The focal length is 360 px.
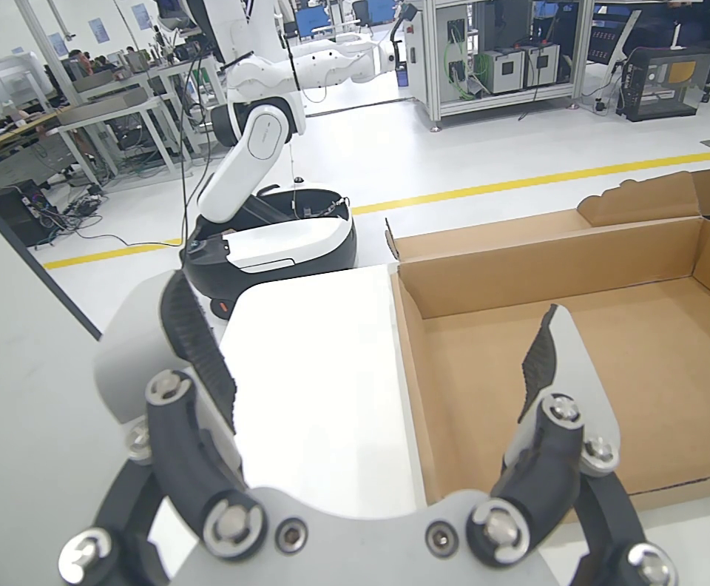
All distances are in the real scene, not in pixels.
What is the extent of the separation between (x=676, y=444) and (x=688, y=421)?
0.95 inches

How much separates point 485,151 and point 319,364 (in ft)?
7.984

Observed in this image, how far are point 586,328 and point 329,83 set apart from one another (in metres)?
0.949

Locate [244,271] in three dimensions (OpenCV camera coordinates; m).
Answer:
(-0.403, -0.077, 1.301)

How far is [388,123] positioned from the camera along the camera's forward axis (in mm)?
3132

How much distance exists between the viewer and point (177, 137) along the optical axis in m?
3.318

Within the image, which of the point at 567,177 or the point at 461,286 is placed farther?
the point at 567,177

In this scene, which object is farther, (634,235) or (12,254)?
(12,254)

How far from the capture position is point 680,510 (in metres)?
0.205

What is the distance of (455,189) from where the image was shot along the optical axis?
206.1cm

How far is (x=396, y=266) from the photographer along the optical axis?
14.86 inches

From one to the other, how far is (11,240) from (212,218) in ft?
3.241

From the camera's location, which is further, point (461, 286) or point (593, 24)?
point (593, 24)

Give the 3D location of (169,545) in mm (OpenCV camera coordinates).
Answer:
(-132, 179, 246)

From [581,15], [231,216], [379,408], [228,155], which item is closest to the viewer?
[379,408]

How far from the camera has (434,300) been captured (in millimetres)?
372

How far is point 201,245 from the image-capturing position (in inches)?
55.49

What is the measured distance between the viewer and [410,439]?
0.279m

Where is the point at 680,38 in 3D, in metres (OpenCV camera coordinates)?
(2.324, -1.818, 2.228)

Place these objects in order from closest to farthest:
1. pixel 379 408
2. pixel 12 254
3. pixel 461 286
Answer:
pixel 379 408 < pixel 461 286 < pixel 12 254

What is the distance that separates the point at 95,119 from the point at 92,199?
0.665m

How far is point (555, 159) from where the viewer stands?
6.963 feet

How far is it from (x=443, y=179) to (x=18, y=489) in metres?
2.237
